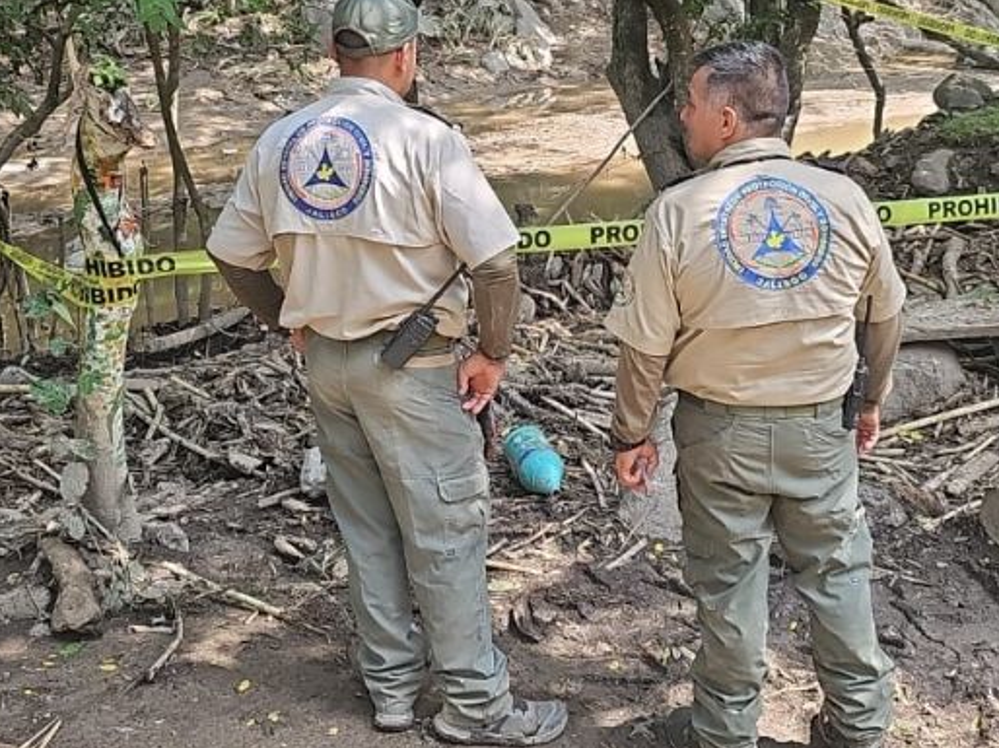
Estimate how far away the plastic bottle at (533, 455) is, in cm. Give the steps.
Edges: (510, 427), (555, 494)
Physical size ≈ 31.2 cm
Size in the image = √((555 − 510)² + (494 − 427)²) = 81 px
Focal length ≈ 1290 px
Distance = focal length × physical size / size in the image = 1290 × 31.2 / 81 = 496.9 cm
